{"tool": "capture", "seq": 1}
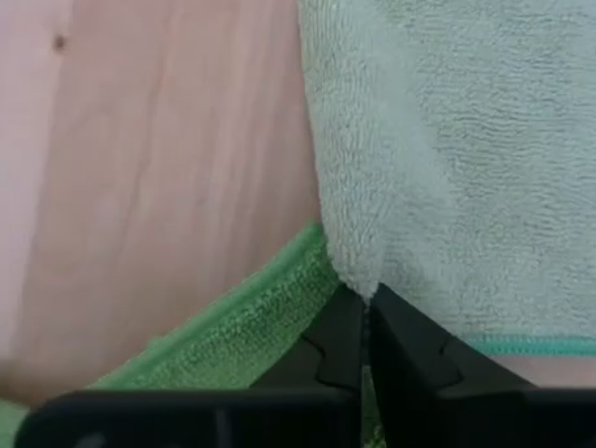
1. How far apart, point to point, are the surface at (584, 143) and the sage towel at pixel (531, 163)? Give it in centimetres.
The surface at (584, 143) and the sage towel at pixel (531, 163) are 2.0cm apart.
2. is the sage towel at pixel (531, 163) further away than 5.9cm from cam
yep
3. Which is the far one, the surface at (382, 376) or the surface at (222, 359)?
Seen from the camera, of the surface at (382, 376) and the surface at (222, 359) the further one is the surface at (222, 359).
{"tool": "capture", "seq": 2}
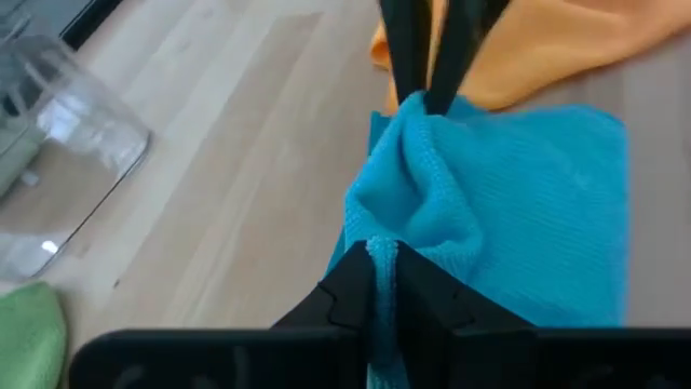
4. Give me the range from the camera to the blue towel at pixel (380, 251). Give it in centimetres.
The z-distance from the camera to the blue towel at pixel (380, 251) is 9.6cm.
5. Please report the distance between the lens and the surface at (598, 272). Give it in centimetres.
The surface at (598, 272) sits 12.2cm from the camera.
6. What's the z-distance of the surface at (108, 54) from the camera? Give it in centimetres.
From the viewpoint of this photo, the surface at (108, 54) is 39.9cm away.
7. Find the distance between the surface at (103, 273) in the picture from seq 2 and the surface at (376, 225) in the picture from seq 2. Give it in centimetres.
Measured in 3D, the distance from the surface at (103, 273) in the picture from seq 2 to the surface at (376, 225) in the picture from seq 2 is 20.7cm.
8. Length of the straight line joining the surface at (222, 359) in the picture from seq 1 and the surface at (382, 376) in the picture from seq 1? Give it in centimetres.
The distance of the surface at (222, 359) in the picture from seq 1 from the surface at (382, 376) in the picture from seq 1 is about 4.8cm.
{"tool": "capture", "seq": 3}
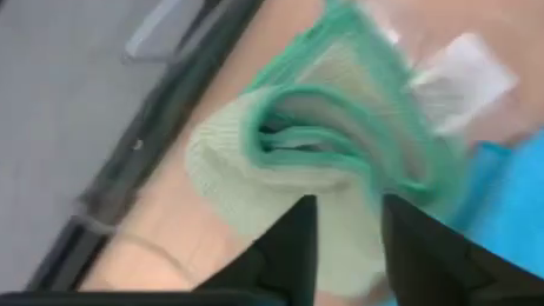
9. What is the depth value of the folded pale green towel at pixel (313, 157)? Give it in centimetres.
The camera depth at the folded pale green towel at pixel (313, 157) is 12.4cm.
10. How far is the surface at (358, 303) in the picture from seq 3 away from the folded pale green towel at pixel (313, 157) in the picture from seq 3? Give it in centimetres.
The 3D distance between the surface at (358, 303) in the picture from seq 3 and the folded pale green towel at pixel (313, 157) in the picture from seq 3 comes to 11.9cm.
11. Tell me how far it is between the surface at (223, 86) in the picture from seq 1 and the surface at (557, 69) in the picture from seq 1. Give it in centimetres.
From the surface at (223, 86) in the picture from seq 1 to the surface at (557, 69) in the picture from seq 1 it is 10.6cm.
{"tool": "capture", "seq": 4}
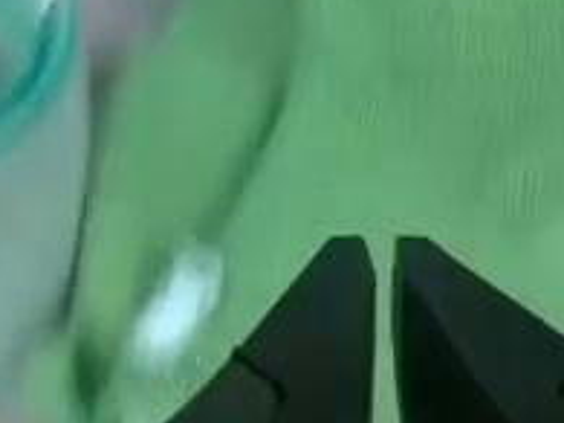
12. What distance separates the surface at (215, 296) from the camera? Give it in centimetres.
The surface at (215, 296) has a depth from the camera of 19.4cm.
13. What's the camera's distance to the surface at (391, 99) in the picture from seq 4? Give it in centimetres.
Looking through the camera, the surface at (391, 99) in the picture from seq 4 is about 19.4cm away.
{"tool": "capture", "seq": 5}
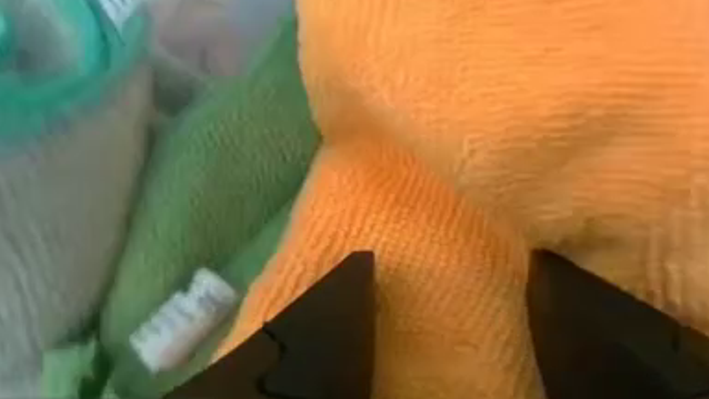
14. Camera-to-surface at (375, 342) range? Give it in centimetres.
The surface at (375, 342) has a depth from the camera of 9.9cm.
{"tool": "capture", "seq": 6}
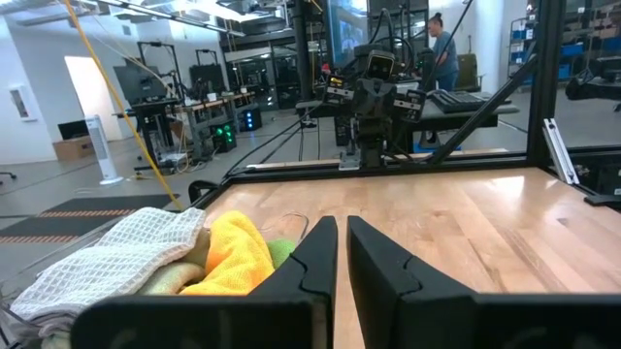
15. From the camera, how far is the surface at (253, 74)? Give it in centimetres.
Along the camera's viewing axis, the surface at (253, 74) is 523.7cm out.
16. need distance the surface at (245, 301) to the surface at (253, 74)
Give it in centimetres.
The vector from the surface at (245, 301) to the surface at (253, 74) has a length of 557.4cm.
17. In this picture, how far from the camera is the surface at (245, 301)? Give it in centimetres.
The estimated depth of the surface at (245, 301) from the camera is 3.5cm.
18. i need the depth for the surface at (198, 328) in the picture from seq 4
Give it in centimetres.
In camera coordinates, the surface at (198, 328) in the picture from seq 4 has a depth of 19.2cm.
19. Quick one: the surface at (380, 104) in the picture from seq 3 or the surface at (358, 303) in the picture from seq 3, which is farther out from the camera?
Between the surface at (380, 104) in the picture from seq 3 and the surface at (358, 303) in the picture from seq 3, the one that lies farther from the camera is the surface at (358, 303) in the picture from seq 3.
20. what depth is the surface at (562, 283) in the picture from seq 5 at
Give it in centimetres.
The estimated depth of the surface at (562, 283) in the picture from seq 5 from the camera is 8.9cm.
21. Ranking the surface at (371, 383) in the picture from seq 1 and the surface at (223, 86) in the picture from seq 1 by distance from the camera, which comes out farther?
Between the surface at (371, 383) in the picture from seq 1 and the surface at (223, 86) in the picture from seq 1, the more distant from the lens is the surface at (223, 86) in the picture from seq 1.
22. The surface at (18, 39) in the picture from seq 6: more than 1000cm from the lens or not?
nope
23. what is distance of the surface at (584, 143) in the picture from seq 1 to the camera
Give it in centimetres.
The estimated depth of the surface at (584, 143) in the picture from seq 1 from the camera is 13.1cm.
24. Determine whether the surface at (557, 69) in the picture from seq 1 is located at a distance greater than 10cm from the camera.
yep
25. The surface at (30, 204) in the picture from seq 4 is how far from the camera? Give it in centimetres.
Measured from the camera, the surface at (30, 204) in the picture from seq 4 is 17.9cm away.
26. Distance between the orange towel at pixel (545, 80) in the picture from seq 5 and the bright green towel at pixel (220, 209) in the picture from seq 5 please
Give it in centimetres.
The segment joining the orange towel at pixel (545, 80) in the picture from seq 5 and the bright green towel at pixel (220, 209) in the picture from seq 5 has a length of 7.2cm.
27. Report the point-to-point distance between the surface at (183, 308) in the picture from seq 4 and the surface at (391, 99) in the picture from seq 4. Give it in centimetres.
The actual distance between the surface at (183, 308) in the picture from seq 4 and the surface at (391, 99) in the picture from seq 4 is close to 6.0cm.
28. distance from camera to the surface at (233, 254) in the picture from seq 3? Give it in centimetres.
The camera depth at the surface at (233, 254) in the picture from seq 3 is 22.4cm.
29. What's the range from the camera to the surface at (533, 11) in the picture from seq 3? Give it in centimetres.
The surface at (533, 11) in the picture from seq 3 lies at roughly 18.9cm from the camera.
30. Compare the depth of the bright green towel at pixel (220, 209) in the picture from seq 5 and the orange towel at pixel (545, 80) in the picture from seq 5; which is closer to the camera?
Between the bright green towel at pixel (220, 209) in the picture from seq 5 and the orange towel at pixel (545, 80) in the picture from seq 5, the one closer to the camera is the orange towel.
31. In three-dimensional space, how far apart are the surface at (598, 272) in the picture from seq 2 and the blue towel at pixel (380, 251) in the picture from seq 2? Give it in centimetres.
The distance from the surface at (598, 272) in the picture from seq 2 to the blue towel at pixel (380, 251) in the picture from seq 2 is 8.4cm.
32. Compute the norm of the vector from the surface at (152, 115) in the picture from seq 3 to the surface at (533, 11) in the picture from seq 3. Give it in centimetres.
In the real scene, the surface at (152, 115) in the picture from seq 3 and the surface at (533, 11) in the picture from seq 3 are separated by 22.5cm, point to point.
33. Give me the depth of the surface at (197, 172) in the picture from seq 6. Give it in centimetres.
The camera is separated from the surface at (197, 172) in the picture from seq 6 by 419.4cm.
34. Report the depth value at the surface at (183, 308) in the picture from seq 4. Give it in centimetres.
In camera coordinates, the surface at (183, 308) in the picture from seq 4 has a depth of 19.3cm.
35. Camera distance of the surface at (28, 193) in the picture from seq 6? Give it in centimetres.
The z-distance from the camera to the surface at (28, 193) in the picture from seq 6 is 419.3cm.
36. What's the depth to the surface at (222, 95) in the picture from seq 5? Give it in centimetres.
The surface at (222, 95) in the picture from seq 5 has a depth from the camera of 13.1cm.
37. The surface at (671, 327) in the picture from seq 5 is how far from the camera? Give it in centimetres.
The photo places the surface at (671, 327) in the picture from seq 5 at a depth of 7.2cm.
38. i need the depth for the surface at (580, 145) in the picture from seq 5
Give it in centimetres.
Relative to the camera, the surface at (580, 145) in the picture from seq 5 sits at a depth of 8.8cm.
